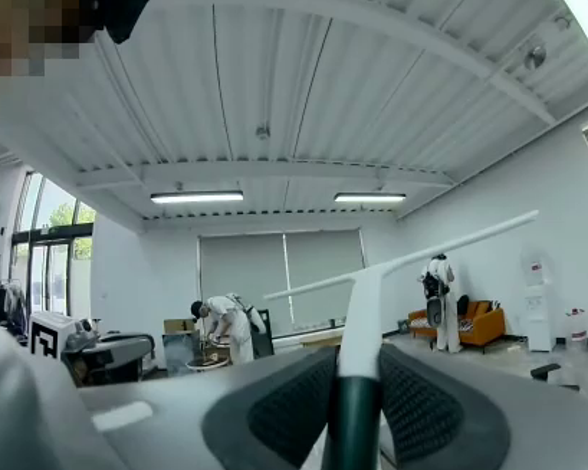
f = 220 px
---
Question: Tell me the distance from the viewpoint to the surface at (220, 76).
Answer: approx. 1.59 m

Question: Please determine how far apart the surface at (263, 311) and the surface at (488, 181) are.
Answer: approx. 4.51 m

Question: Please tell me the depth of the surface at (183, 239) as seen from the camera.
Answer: approx. 4.65 m

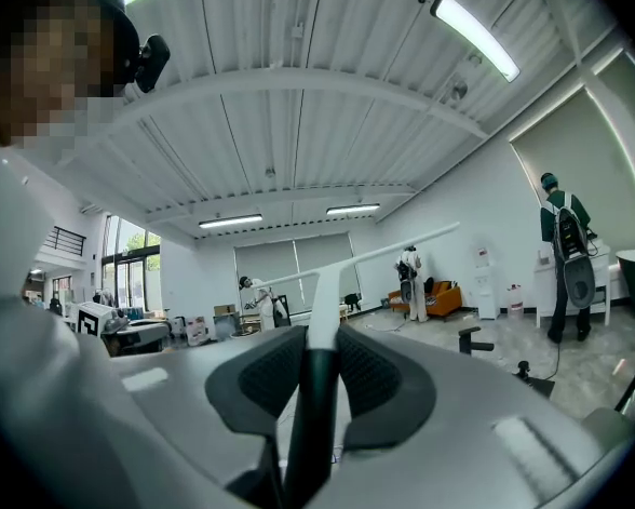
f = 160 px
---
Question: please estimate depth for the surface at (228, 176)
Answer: approx. 2.13 m

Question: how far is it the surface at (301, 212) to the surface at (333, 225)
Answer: approx. 1.51 m

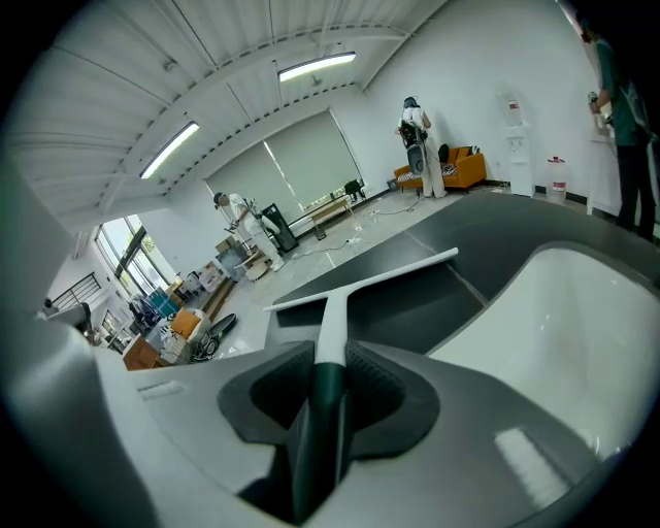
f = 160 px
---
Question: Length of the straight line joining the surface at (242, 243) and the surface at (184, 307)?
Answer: approx. 2.46 m

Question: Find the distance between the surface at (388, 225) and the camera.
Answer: approx. 2.26 m

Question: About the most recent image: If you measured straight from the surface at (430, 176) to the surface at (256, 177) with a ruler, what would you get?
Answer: approx. 3.86 m

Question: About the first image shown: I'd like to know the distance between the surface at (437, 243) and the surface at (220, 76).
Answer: approx. 4.47 m

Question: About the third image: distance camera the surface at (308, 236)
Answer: approx. 3.88 m

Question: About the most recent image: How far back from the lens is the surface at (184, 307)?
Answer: approx. 3.31 m

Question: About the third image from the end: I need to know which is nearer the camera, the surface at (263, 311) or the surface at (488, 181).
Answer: the surface at (488, 181)

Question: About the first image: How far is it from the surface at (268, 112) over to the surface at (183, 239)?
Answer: approx. 3.58 m

